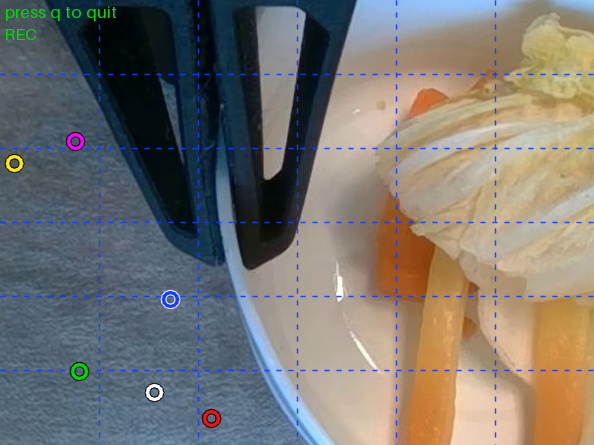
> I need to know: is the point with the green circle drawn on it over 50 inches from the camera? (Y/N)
N
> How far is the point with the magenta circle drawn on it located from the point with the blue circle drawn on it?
Approx. 8.1 inches
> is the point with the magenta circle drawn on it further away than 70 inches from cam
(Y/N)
N
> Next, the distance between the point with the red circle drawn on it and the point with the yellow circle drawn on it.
Approx. 13.5 inches
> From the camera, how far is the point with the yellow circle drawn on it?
Approx. 31.8 inches
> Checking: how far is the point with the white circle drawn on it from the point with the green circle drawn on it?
Approx. 3.1 inches
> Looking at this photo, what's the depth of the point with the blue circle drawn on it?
Approx. 31.1 inches
